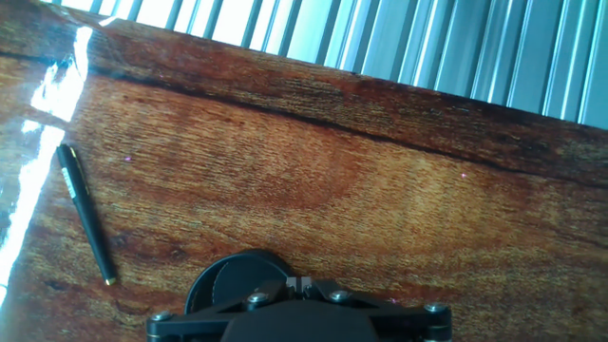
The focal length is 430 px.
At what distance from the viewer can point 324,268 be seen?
1.377 ft

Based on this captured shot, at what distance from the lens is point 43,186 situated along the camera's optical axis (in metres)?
0.417

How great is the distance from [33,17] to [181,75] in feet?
0.532

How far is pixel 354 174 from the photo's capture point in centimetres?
43.3

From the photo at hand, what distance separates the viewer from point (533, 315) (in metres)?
0.423

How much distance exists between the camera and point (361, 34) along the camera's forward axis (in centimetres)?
45.3

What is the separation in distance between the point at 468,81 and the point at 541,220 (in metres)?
0.160

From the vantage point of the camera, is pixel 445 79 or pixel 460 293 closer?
pixel 460 293

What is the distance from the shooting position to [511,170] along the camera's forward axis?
440 mm

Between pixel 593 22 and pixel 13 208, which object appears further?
pixel 593 22

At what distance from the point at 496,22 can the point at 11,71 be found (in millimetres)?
502

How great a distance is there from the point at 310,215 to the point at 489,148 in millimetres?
197

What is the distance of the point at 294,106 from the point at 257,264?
0.161 m

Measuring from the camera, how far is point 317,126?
1.435ft

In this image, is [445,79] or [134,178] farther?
[445,79]

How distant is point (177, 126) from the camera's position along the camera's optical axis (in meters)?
0.431

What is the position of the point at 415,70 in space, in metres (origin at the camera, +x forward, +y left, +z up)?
(0.450, -0.114, 0.101)

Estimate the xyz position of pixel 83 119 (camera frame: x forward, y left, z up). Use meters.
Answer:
(0.427, 0.222, 0.047)

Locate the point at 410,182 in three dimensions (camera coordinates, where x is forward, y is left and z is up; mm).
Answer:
(434, -105, -16)

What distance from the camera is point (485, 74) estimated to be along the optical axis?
1.487 ft

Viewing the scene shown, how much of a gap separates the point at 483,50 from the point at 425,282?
0.249m
